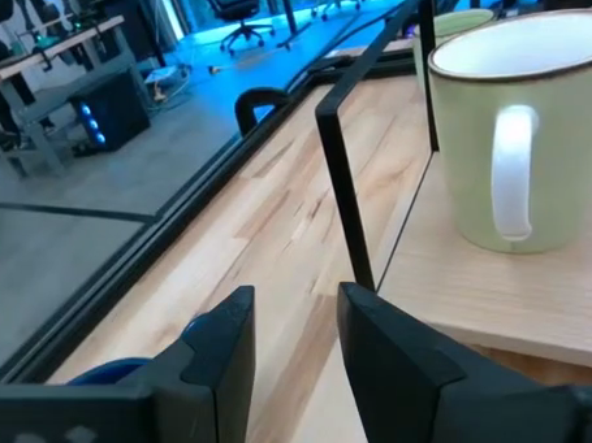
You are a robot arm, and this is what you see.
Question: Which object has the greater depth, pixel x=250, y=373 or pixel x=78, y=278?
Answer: Pixel x=78, y=278.

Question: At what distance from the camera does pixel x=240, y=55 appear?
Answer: About 16 feet.

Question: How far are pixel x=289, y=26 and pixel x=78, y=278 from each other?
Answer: About 13 feet.

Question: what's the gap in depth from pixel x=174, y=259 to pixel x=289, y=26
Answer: About 15 feet.

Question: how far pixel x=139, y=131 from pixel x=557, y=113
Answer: About 12 feet.

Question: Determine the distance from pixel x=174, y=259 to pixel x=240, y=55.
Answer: About 16 feet.

